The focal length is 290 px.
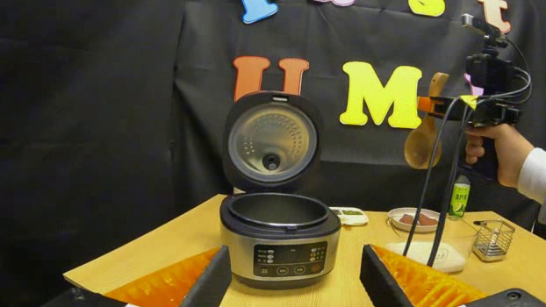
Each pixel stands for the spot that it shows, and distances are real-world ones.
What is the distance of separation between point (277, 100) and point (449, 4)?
1.077 m

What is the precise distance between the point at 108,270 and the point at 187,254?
7.01 inches

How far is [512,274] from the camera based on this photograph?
0.378 m

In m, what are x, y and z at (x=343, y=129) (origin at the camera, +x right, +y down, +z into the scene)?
(0.278, -0.106, 1.072)

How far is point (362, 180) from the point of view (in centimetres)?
107.2

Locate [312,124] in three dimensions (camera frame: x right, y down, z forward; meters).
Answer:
(0.085, -0.071, 0.591)

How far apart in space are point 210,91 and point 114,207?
0.652 m

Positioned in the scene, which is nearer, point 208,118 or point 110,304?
point 110,304

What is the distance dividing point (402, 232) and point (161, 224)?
0.961 metres

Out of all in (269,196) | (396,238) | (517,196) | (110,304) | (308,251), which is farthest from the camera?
(517,196)

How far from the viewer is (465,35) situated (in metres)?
0.915

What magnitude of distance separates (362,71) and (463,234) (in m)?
0.794

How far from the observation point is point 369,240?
685 mm

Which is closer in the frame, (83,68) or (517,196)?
(83,68)

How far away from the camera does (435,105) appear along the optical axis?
0.342 meters

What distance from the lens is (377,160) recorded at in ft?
3.475

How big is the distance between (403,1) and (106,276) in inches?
56.47

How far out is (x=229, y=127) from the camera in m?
0.549

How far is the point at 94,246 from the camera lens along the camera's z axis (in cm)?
82.6

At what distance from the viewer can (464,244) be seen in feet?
1.961

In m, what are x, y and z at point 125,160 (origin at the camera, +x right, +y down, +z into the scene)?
(-0.559, 0.040, 0.951)

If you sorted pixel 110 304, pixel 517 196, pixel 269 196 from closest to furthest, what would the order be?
pixel 110 304
pixel 269 196
pixel 517 196
